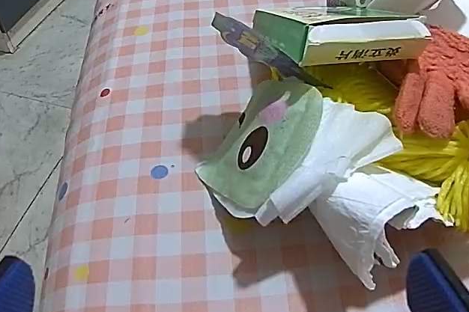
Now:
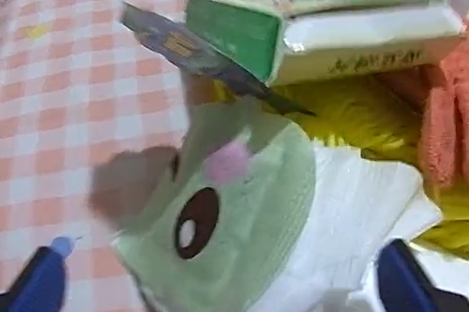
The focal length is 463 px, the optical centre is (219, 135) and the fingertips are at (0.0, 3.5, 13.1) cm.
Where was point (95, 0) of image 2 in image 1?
[185, 10]
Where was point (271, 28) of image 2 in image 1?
[304, 31]
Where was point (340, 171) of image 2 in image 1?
[338, 115]
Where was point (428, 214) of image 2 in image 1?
[392, 145]
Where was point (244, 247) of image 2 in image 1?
[280, 158]
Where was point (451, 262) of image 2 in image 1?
[412, 181]
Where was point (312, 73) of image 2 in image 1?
[326, 59]
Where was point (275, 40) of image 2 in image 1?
[305, 38]
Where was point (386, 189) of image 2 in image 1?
[365, 126]
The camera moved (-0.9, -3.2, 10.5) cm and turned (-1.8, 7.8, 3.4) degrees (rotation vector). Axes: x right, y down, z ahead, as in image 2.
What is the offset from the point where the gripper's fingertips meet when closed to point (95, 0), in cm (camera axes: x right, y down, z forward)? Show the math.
Match in image 1: (185, 10)
Lens distortion: too large to triangulate
Depth by eye ≈ 32.5 cm
Right of the camera ≈ -9.2 cm
Down from the camera ≈ -10.0 cm
From the fingertips = (right, down, depth) - fingertips = (-9.2, -10.0, 32.5) - (0.0, 3.5, 13.1) = (-9.2, -13.5, 19.4) cm
Between the fingers? no
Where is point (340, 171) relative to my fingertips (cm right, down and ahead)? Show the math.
Match in image 1: (338, 115)
Lens distortion: small
With the camera's turn undone = (338, 115) rotated by (1.8, -7.8, -3.4) degrees = (271, 96)
Disparity in y = 96 - 171 = -75 px
Pixels from centre = 96 - 135 = -39 px
Depth = (focal length * move down - pixels from centre * move ahead) / disparity = (463 * (-3.2) - (-39) * 10.5) / (-75) = (-1481.6 - (-409.5)) / (-75) = -1072.1 / (-75) = 14.3 cm
Right of the camera = (x - centre x) * depth / focal length = (340 - 219) * 14.3 / 463 = 3.7 cm
Down from the camera = (y - centre y) * depth / focal length = (171 - 135) * 14.3 / 463 = 1.1 cm
From the fingertips = (right, down, depth) - fingertips = (3.7, 1.1, 14.3) - (0.0, 3.5, 13.1) = (3.7, -2.4, 1.2) cm
Between the fingers? no
